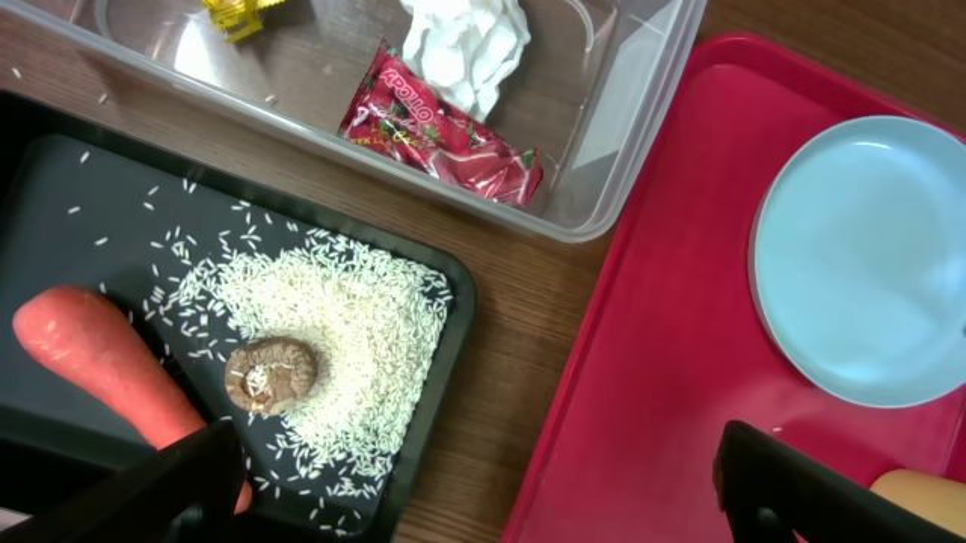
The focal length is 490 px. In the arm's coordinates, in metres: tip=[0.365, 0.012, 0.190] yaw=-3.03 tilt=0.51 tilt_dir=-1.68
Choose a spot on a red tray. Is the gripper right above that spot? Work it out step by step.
Red tray: pixel (679, 368)
Where the gripper would land: (440, 342)
Error right in the picture: about 0.153 m
Error up in the picture: about -0.018 m
Picture right, in the arm's axes = (cos(yaw), sin(yaw)) = (cos(-3.03), sin(-3.03)) = (-0.994, -0.111)
Picture up, in the arm's axes = (-sin(yaw), cos(yaw)) = (0.111, -0.994)
Move = error right * picture right + error up * picture up = 0.153 * (-0.994, -0.111) + (-0.018) * (0.111, -0.994) = (-0.154, 0.001) m
New position = tip + move = (0.365, 0.012) + (-0.154, 0.001) = (0.211, 0.013) m
Length of the move = sqrt((-0.154)^2 + 0.001^2) = 0.154 m
Lined up (within 0.02 m)? 0.154 >= 0.02, so no
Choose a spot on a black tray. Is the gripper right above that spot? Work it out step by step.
Black tray: pixel (68, 442)
Where the gripper would land: (440, 342)
Error right in the picture: about -0.201 m
Error up in the picture: about -0.055 m
Picture right, in the arm's axes = (cos(yaw), sin(yaw)) = (cos(-3.03), sin(-3.03)) = (-0.994, -0.111)
Picture up, in the arm's axes = (-sin(yaw), cos(yaw)) = (0.111, -0.994)
Move = error right * picture right + error up * picture up = -0.201 * (-0.994, -0.111) + (-0.055) * (0.111, -0.994) = (0.194, 0.077) m
New position = tip + move = (0.365, 0.012) + (0.194, 0.077) = (0.559, 0.089) m
Length of the move = sqrt(0.194^2 + 0.077^2) = 0.209 m
Lined up (within 0.02 m)? 0.209 >= 0.02, so no
